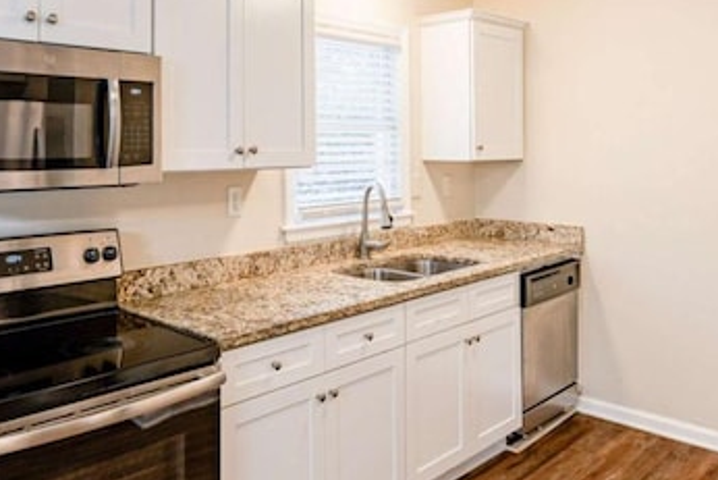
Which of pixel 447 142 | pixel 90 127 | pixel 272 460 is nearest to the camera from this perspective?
pixel 90 127

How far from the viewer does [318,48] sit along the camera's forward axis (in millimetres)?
3275

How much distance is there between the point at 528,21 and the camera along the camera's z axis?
161 inches

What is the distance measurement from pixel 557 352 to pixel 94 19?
2882 mm

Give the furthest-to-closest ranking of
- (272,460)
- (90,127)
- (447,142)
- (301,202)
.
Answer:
(447,142), (301,202), (272,460), (90,127)

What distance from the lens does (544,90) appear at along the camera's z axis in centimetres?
408

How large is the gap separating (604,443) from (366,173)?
1.79 meters

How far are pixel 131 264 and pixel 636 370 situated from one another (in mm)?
2778

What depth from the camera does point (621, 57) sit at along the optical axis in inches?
149

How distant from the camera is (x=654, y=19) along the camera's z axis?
144 inches

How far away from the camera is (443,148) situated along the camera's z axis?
152 inches

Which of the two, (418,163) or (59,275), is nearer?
(59,275)

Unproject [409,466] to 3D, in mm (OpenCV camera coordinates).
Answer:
(183, 870, 2853)

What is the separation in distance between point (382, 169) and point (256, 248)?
3.40 ft

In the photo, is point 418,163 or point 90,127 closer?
point 90,127

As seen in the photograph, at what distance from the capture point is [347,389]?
2.52m

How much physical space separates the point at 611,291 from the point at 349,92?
5.91 feet

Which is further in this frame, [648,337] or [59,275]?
[648,337]

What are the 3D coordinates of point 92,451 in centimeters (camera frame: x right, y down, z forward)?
(-65, 51, 168)

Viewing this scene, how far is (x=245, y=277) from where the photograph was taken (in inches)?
115

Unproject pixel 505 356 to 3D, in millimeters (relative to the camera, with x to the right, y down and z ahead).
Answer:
(664, 527, 3408)

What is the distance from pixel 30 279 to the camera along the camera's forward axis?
6.79 feet

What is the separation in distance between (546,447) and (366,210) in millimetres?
1466
